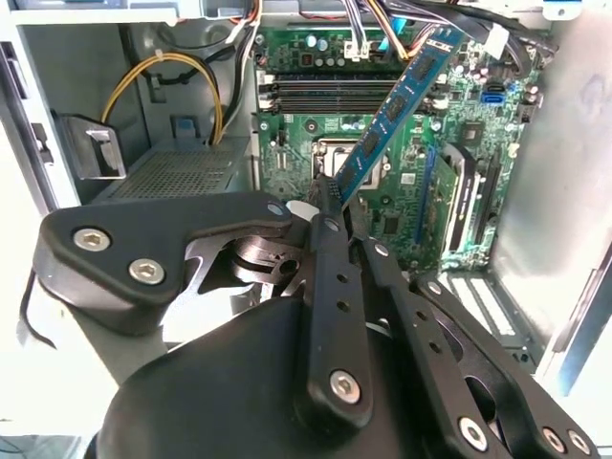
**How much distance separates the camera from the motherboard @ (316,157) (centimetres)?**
35.8

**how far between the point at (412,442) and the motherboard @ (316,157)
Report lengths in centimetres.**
30.8

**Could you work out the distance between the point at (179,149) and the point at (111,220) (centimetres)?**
27.2

